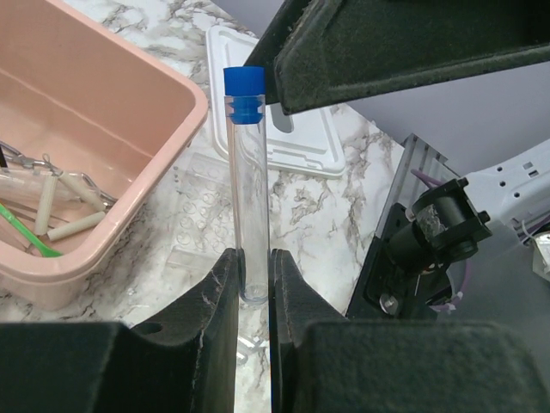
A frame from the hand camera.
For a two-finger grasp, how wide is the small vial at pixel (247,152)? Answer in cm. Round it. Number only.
1
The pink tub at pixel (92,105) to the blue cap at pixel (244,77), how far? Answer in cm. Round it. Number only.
33
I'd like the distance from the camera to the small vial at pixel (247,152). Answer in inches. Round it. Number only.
5
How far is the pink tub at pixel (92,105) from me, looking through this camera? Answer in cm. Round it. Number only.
38
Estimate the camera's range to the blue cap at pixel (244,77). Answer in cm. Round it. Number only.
11
